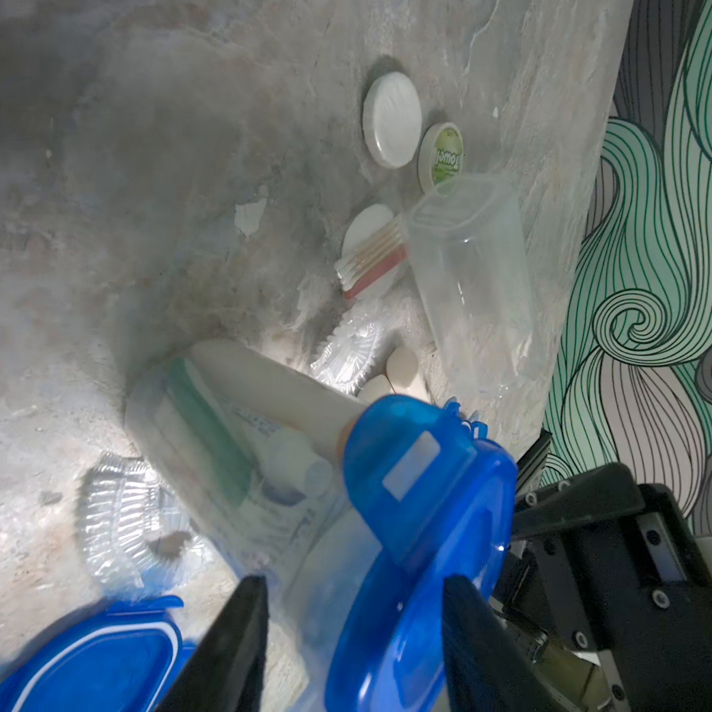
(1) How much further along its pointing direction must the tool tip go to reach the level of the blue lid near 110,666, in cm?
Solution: Approximately 5.4 cm
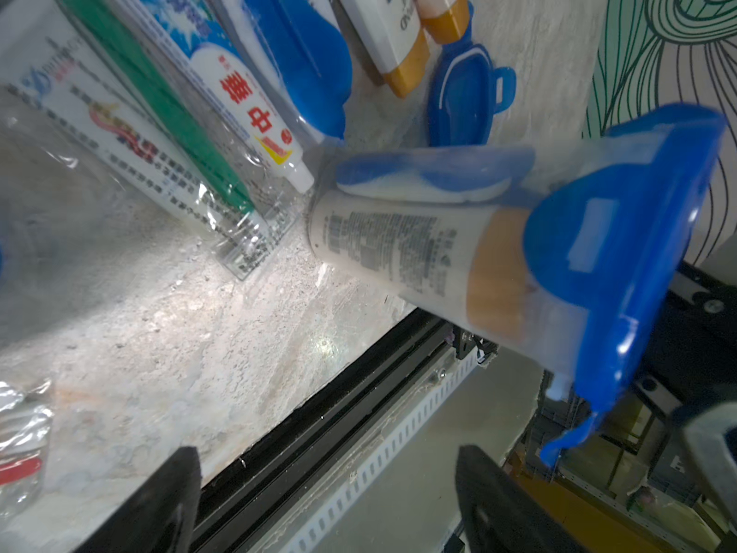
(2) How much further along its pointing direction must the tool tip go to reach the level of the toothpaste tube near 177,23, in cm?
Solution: Approximately 7.9 cm
